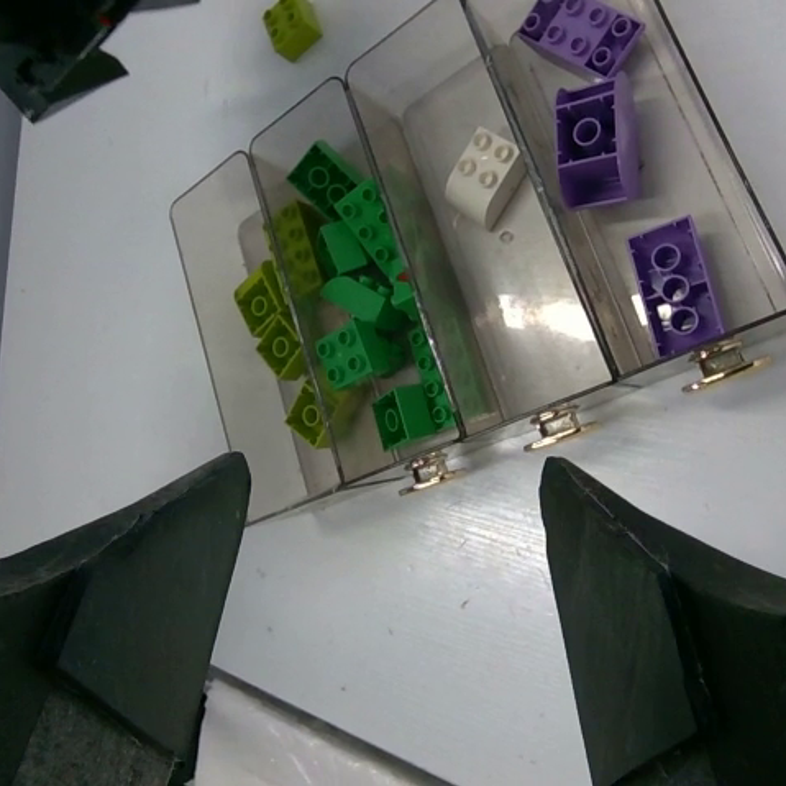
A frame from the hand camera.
In this picture, how far from the camera is the dark green lego near column 324, row 176? Roughly is fine.
419 mm
Which of these two is further from the camera: the purple brick near column 670, row 261, the yellow-green lego near column 297, row 36?
The yellow-green lego
To grasp the white lego near column 488, row 173, what opening width is needed? Roughly is fine.
37 mm
Looking at this photo, what's the depth of the white lego near column 488, row 173? Roughly is fine.
358 mm
